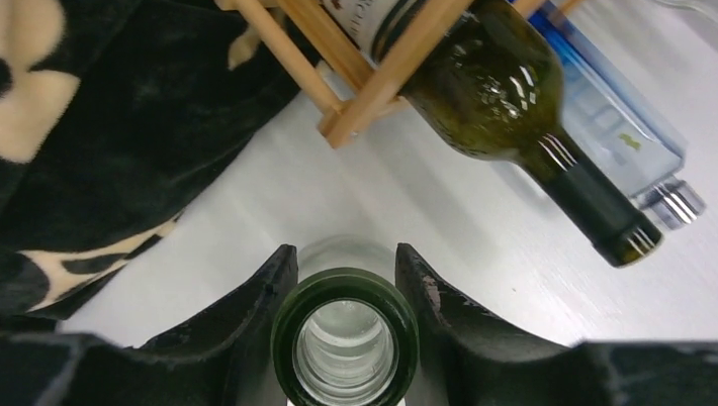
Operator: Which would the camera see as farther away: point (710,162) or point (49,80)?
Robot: point (710,162)
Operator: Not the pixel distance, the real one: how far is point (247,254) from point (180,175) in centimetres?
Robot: 11.1 cm
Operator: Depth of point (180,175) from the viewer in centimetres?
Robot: 30.5 cm
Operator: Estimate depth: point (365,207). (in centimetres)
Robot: 39.0 cm
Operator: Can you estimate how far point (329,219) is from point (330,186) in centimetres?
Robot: 3.0 cm
